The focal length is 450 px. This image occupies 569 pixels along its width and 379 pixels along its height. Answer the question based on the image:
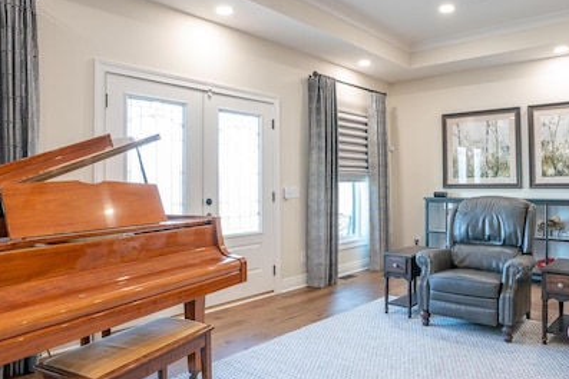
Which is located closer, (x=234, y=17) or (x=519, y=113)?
(x=234, y=17)

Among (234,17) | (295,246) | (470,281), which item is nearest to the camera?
(470,281)

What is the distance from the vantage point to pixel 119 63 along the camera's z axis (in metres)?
3.64

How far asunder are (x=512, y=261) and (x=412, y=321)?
98cm

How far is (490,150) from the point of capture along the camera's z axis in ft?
19.5

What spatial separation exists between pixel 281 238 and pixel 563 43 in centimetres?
385

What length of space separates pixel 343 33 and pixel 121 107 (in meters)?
2.53

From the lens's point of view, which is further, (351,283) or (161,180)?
(351,283)

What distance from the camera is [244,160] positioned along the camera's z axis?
15.4 feet

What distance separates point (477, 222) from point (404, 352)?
4.90 feet

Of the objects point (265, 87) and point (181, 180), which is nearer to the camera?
point (181, 180)

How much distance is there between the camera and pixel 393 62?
5.77 meters

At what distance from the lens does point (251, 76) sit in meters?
4.75

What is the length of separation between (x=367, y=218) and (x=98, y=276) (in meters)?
4.86

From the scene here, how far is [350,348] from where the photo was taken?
3.30 m

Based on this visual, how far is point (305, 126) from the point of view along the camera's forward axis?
211 inches

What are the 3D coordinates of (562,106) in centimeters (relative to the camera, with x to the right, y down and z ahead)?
(340, -102, 541)

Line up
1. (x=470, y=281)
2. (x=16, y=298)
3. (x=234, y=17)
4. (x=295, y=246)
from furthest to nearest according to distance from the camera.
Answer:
(x=295, y=246) → (x=234, y=17) → (x=470, y=281) → (x=16, y=298)

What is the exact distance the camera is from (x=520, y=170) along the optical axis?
5.72 meters

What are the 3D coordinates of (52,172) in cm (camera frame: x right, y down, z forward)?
(-104, -8, 205)

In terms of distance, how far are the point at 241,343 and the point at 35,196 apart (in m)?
2.03

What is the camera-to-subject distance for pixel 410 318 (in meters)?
3.95

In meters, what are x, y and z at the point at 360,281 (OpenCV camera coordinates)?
(0.94, 1.13, 5.56)
